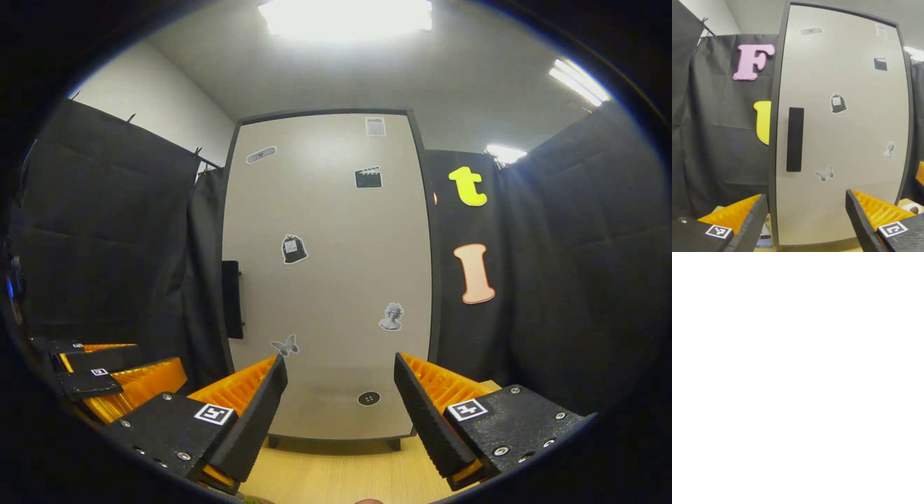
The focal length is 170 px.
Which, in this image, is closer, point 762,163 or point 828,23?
point 828,23

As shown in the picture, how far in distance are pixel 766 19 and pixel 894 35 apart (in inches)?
109.04

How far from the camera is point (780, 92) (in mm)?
391

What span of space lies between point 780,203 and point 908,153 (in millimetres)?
426

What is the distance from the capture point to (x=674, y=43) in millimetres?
766

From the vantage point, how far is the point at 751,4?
6.146 ft

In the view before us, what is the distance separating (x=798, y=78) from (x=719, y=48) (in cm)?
109.0

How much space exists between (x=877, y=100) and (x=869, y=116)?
0.193 ft

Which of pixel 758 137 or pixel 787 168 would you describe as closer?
pixel 787 168

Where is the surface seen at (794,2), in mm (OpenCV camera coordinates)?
(-16, -452, 387)

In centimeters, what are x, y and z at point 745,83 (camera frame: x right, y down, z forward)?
(-38.0, -34.2, 109.0)

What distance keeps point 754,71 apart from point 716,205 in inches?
46.09

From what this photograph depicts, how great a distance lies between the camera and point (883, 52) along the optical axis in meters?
0.42

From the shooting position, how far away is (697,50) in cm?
102.8

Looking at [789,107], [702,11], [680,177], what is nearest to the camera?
[789,107]

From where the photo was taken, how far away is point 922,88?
1.10 metres

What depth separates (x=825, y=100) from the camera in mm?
405

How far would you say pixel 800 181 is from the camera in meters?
0.40

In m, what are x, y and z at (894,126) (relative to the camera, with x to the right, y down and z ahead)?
(0.290, 0.011, 0.432)

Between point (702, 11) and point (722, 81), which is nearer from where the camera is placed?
point (722, 81)

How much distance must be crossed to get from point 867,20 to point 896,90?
12.11 inches

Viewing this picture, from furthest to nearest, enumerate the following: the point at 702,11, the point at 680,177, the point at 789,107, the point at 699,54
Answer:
the point at 702,11, the point at 699,54, the point at 680,177, the point at 789,107

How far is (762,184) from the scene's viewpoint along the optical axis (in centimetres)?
102.4
